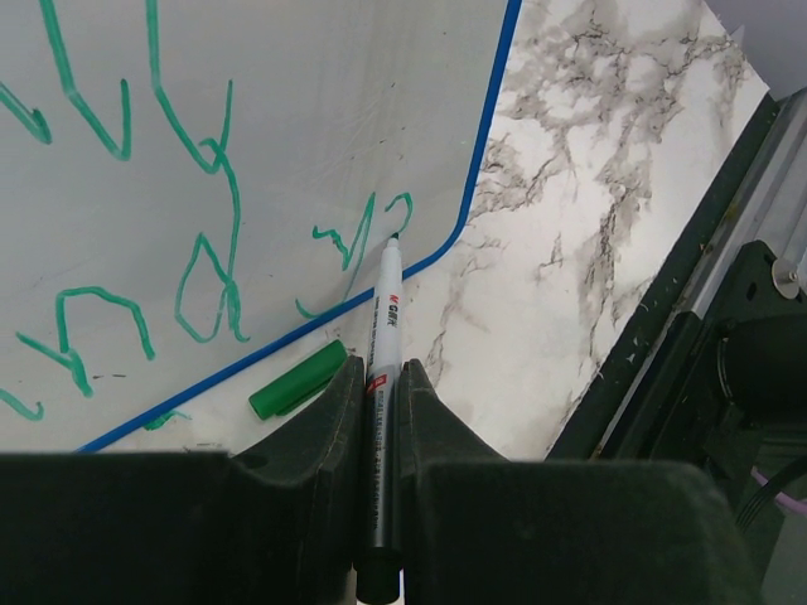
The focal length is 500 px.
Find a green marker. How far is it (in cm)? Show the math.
Location: (307, 378)
Opposite edges: (256, 413), (345, 353)
Apparent size = √((345 − 256)² + (413 − 353)²) = 107 px
Physical size ≈ 4.1 cm
Depth = focal length × physical size ÷ apparent size = 500 × 4.1 ÷ 107 = 19.2 cm
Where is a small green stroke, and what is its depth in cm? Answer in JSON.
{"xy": [121, 151], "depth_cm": 10.4}
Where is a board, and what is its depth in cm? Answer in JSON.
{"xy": [214, 163], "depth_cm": 12.0}
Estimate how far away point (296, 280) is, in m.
0.17
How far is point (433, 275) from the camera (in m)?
0.24
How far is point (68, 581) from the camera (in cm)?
2.9
